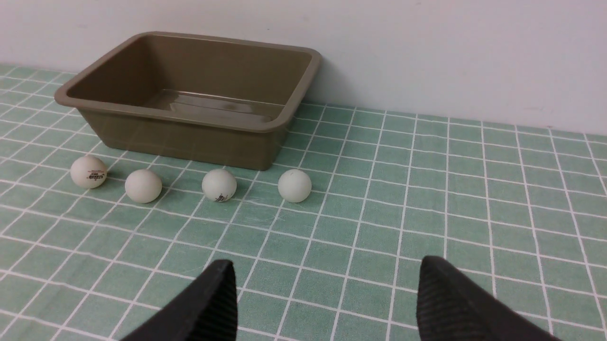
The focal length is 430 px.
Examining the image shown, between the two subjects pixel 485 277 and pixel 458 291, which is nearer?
pixel 458 291

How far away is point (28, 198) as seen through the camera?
1.736 feet

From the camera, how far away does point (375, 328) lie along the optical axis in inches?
15.55

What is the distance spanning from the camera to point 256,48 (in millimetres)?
648

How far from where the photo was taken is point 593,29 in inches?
21.23

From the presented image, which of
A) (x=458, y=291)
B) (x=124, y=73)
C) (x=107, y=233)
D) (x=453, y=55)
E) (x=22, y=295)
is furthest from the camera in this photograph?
(x=124, y=73)

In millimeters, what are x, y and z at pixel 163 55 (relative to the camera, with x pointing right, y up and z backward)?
(-239, 197, -692)

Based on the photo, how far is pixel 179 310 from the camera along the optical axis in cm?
8.8

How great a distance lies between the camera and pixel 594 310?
16.12 inches

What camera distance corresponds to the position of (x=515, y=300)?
418 millimetres

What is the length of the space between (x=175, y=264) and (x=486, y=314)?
0.412m

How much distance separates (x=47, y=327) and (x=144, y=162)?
24.6 cm

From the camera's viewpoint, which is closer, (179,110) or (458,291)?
(458,291)

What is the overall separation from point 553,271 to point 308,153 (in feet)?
1.068

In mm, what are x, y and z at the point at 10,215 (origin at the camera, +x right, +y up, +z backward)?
(-355, -44, -505)

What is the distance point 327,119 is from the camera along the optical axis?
670 mm

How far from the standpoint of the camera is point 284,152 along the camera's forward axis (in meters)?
0.600

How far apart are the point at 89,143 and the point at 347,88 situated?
0.390 metres

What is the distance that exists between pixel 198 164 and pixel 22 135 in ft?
0.925

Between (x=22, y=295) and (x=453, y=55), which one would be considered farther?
(x=453, y=55)

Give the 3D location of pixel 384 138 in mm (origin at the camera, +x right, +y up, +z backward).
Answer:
(105, 59, -630)

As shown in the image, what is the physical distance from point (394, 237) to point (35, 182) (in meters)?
0.456

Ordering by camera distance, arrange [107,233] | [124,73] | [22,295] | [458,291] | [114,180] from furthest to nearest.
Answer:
1. [124,73]
2. [114,180]
3. [107,233]
4. [22,295]
5. [458,291]
